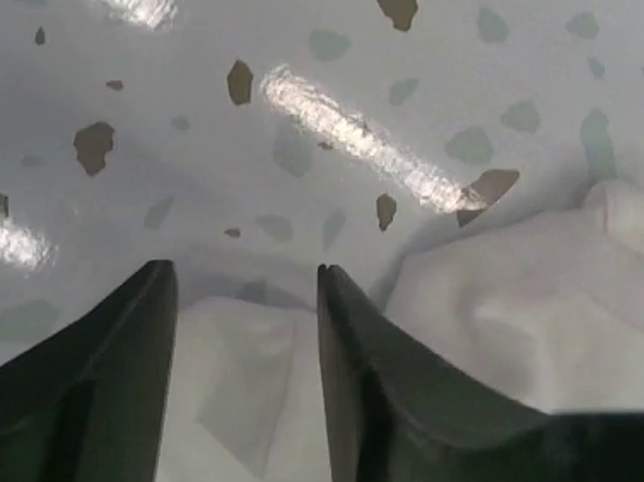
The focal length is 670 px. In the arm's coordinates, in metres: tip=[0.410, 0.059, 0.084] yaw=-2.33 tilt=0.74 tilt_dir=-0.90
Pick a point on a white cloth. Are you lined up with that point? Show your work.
White cloth: at (564, 308)
Spot straight below the gripper: (223, 218)
Gap right in the image ≈ 0.101 m
Gap up in the image ≈ -0.023 m
Image right, in the arm's axes = (cos(yaw), sin(yaw)) = (cos(-2.33), sin(-2.33)) = (-0.688, -0.725)
Image up, in the arm's axes = (-sin(yaw), cos(yaw)) = (0.725, -0.688)
Move = gap right × image right + gap up × image up = 0.101 × (-0.688, -0.725) + (-0.023) × (0.725, -0.688) = (-0.086, -0.057) m
Goal = tip + move = (0.410, 0.059) + (-0.086, -0.057) = (0.324, 0.002) m
Length of the move = √((-0.086)² + (-0.057)²) = 0.103 m
Lined up (within 0.02 m)? 0.103 ≥ 0.02, so no
